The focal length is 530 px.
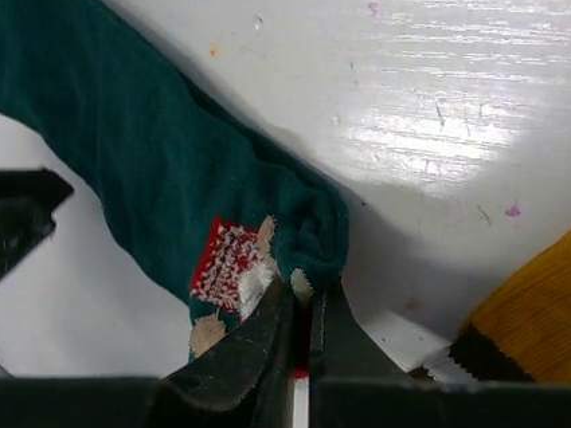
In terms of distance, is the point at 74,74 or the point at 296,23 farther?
the point at 74,74

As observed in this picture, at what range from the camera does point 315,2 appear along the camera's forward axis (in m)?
0.127

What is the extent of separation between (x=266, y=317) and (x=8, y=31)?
7.01 inches

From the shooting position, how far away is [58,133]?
8.83 inches

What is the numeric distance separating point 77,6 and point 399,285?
0.145 metres

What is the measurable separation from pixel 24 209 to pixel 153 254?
0.152ft

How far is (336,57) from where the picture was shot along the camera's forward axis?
12.8 cm

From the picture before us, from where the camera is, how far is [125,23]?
18.0 centimetres

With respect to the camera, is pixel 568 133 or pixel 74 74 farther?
pixel 74 74

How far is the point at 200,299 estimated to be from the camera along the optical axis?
167mm

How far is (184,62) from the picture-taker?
0.169m

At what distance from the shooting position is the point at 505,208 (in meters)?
0.112

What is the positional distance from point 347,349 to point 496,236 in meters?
0.049

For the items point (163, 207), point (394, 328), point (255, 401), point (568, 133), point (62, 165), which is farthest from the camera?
point (62, 165)

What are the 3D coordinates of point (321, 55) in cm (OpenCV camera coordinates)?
(0.9, -3.9, 13.1)

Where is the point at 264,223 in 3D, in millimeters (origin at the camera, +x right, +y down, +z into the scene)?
(-6, 3, 149)

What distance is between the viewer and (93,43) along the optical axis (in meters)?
0.189

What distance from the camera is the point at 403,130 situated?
12.2 cm

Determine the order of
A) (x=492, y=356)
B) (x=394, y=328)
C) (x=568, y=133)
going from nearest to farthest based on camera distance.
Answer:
(x=568, y=133)
(x=492, y=356)
(x=394, y=328)

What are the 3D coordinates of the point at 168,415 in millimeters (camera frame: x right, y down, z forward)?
(-9, 15, 39)

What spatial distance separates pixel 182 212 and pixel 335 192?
0.061 metres

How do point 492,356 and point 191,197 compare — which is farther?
point 191,197

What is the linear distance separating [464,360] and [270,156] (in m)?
0.076
